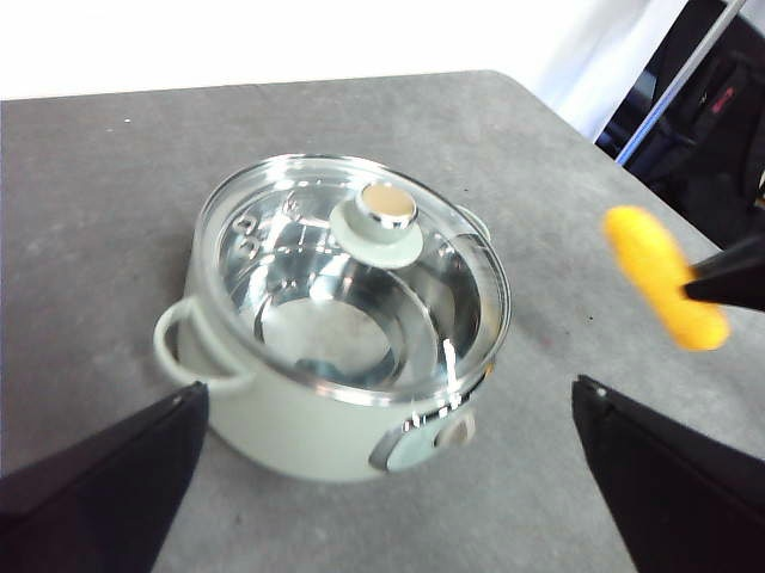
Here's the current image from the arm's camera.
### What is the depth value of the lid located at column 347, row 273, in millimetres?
518 millimetres

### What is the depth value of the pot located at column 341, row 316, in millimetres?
531 millimetres

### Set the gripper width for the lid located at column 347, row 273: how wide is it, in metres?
0.233 metres

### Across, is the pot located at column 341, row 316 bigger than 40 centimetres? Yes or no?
no

